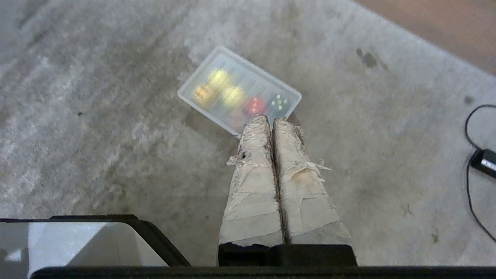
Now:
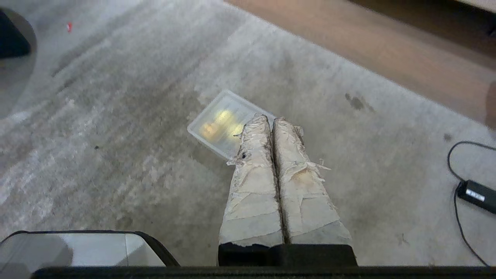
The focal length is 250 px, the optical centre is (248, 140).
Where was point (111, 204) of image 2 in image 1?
[102, 176]
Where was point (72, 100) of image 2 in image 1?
[45, 59]
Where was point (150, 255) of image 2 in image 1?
[141, 244]
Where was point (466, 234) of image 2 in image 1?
[474, 205]
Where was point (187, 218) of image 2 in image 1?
[183, 190]
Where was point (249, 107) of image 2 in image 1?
[247, 67]
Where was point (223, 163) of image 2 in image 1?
[218, 131]
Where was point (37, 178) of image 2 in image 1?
[19, 148]
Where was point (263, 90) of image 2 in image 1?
[263, 44]
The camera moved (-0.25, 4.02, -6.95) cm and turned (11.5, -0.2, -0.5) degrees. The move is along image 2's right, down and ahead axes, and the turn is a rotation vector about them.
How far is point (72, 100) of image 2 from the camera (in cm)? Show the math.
Match in image 1: (45, 59)
Lens distortion: small
Without the rotation = (45, 59) rotated by (-11.5, 0.2, 0.5) degrees = (56, 110)
Disparity in x = 56 - 72 = -16 px
Pixels from centre = 56 - 248 = -192 px
Depth = (focal length * move right - pixels from centre * move ahead) / disparity = (250 * (-0.25) - (-192) * (-6.95)) / (-16) = (-62.5 - 1334.4) / (-16) = -1396.9 / (-16) = 87.3 cm
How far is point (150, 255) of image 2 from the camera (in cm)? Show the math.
Match in image 1: (141, 244)
Lens distortion: small
Without the rotation = (141, 244) rotated by (-11.5, 0.2, 0.5) degrees = (129, 308)
Disparity in y = 308 - 255 = 53 px
Pixels from centre = 308 - 140 = 168 px
Depth = (focal length * move down - pixels from centre * move ahead) / disparity = (250 * 4.02 - 168 * (-6.95)) / 53 = (1005 - (-1167.6)) / 53 = 2172.6 / 53 = 41.0 cm
